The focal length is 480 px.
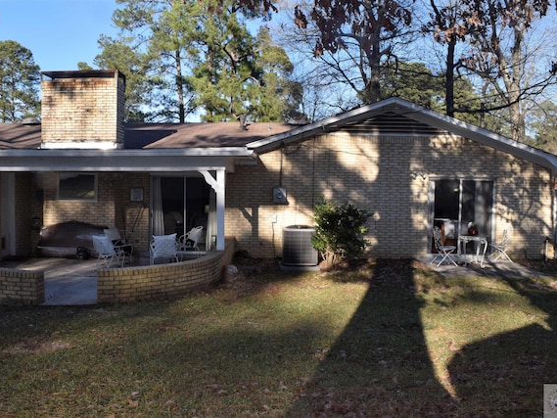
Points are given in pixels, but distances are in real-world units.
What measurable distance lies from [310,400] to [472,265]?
8.54 m

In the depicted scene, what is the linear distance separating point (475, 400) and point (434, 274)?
652cm

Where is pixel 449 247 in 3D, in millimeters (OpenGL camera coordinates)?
(4144, -924, -11702)

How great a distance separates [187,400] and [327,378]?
1516 mm

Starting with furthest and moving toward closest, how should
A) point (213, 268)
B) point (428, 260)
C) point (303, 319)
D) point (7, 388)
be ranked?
point (428, 260), point (213, 268), point (303, 319), point (7, 388)

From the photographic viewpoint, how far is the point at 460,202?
12.6 meters

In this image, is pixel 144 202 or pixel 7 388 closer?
pixel 7 388

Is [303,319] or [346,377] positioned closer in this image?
[346,377]

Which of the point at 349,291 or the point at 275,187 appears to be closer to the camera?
the point at 349,291

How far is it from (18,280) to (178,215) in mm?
5340

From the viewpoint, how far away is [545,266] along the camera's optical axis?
39.1 feet

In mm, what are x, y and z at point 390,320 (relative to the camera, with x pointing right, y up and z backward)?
(1730, -1732, -7481)

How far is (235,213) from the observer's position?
1263 cm

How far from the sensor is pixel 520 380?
4.95 meters

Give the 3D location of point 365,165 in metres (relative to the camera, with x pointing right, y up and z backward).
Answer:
(2.26, 1.12, -12.52)

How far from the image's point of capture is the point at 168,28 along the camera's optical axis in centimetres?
2969

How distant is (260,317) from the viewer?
7519 mm

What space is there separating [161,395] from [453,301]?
238 inches

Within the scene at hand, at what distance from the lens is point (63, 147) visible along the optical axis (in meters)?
11.3

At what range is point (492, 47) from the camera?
10.3 metres

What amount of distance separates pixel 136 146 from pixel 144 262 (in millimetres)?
2992

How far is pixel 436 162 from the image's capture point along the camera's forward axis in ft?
41.0

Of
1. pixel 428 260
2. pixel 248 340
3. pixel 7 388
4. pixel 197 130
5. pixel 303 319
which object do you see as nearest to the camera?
pixel 7 388
